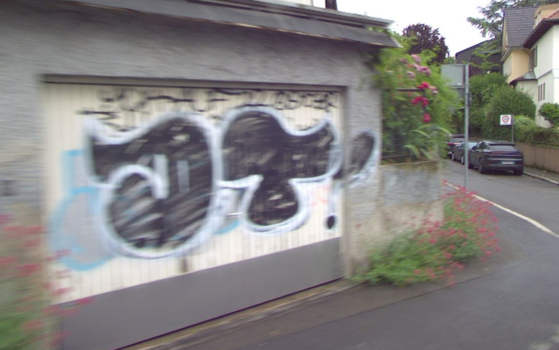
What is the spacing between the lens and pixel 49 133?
11.6 feet

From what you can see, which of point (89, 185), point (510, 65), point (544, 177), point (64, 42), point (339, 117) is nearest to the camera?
point (64, 42)

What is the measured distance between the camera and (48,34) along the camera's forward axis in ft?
10.9

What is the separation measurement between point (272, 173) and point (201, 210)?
3.12 feet

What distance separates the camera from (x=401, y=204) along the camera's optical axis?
20.7 ft

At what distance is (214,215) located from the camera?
457 centimetres

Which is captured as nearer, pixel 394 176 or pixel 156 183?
pixel 156 183

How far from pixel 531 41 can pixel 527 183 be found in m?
22.8

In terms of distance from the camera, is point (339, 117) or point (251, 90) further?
point (339, 117)

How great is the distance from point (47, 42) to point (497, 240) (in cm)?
718

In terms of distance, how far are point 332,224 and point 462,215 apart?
2497mm

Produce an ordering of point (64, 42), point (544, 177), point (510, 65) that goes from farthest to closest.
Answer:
1. point (510, 65)
2. point (544, 177)
3. point (64, 42)

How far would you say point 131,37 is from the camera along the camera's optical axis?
3723mm

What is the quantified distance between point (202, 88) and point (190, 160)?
0.66 meters

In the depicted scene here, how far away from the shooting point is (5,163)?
3.21 m

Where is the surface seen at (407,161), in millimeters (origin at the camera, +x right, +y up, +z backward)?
(1683, 177, -6378)

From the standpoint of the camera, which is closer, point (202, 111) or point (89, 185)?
point (89, 185)

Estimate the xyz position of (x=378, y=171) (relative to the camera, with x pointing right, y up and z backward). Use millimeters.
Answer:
(1222, 45, -5958)

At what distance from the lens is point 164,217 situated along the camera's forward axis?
13.8 feet

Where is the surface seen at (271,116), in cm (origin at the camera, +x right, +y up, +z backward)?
(-8, 60, -497)

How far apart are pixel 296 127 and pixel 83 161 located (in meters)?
2.35

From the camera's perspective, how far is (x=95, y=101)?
3.77 m

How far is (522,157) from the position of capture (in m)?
23.8
